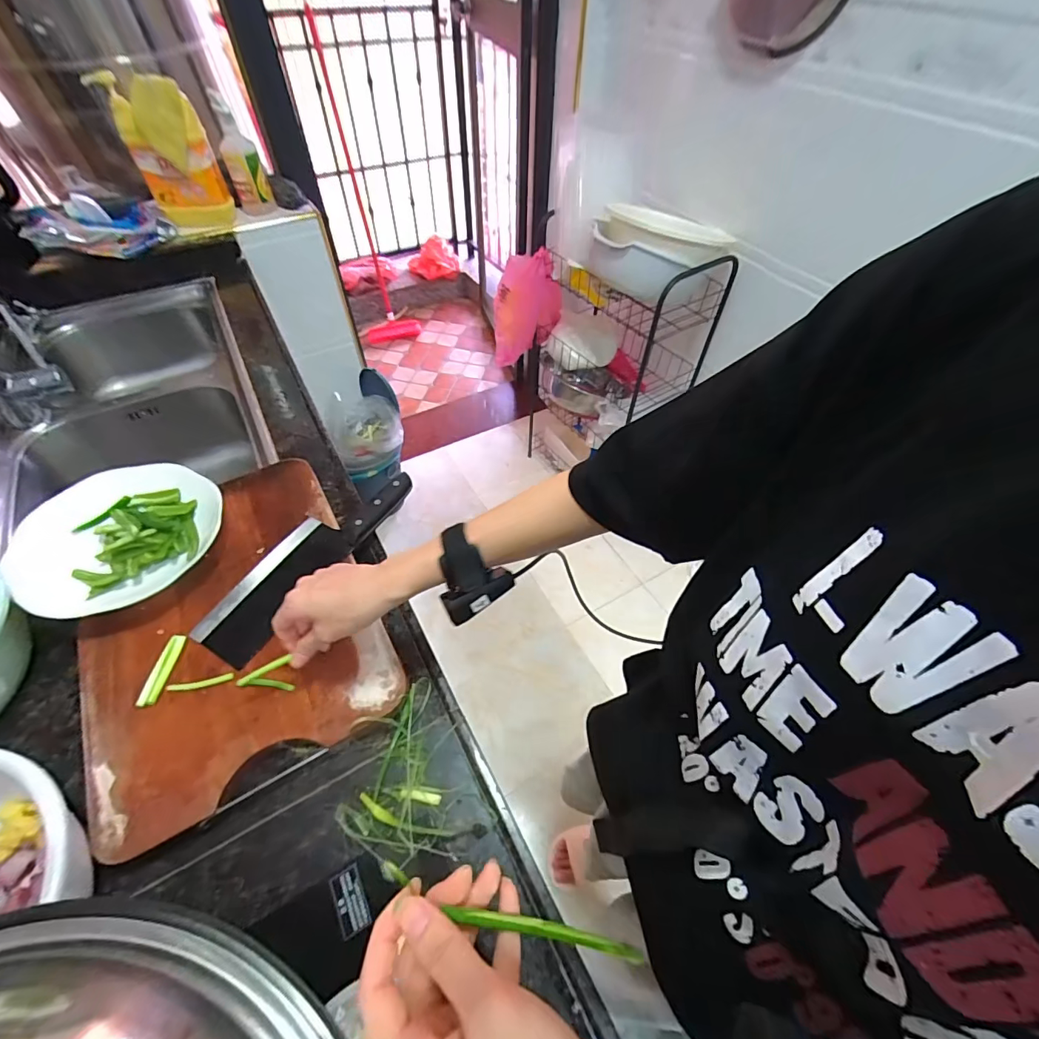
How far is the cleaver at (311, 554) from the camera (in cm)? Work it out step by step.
Opposite edges: (402, 472), (221, 660)
Real span ~ 31.6 cm
Apparent span = sqrt((402 - 221)**2 + (660 - 472)**2) = 261 px
Focal length ~ 460 px
Depth = focal length * real span / apparent span = 460 * 31.6 / 261 = 55.7 cm
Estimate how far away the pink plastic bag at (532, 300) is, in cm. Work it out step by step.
Opposite edges: (514, 255), (513, 365)
Real span ~ 33.3 cm
Apparent span = sqrt((514 - 513)**2 + (365 - 255)**2) = 110 px
Depth = focal length * real span / apparent span = 460 * 33.3 / 110 = 139.3 cm
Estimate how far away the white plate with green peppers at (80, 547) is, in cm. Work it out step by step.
Opposite edges: (9, 593), (220, 489)
Real span ~ 27.6 cm
Apparent span = sqrt((220 - 9)**2 + (593 - 489)**2) = 235 px
Depth = focal length * real span / apparent span = 460 * 27.6 / 235 = 54.0 cm
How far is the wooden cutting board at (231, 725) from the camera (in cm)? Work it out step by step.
Opposite edges: (86, 814), (388, 636)
Real span ~ 39.5 cm
Apparent span = sqrt((388 - 86)**2 + (814 - 636)**2) = 351 px
Depth = focal length * real span / apparent span = 460 * 39.5 / 351 = 51.8 cm
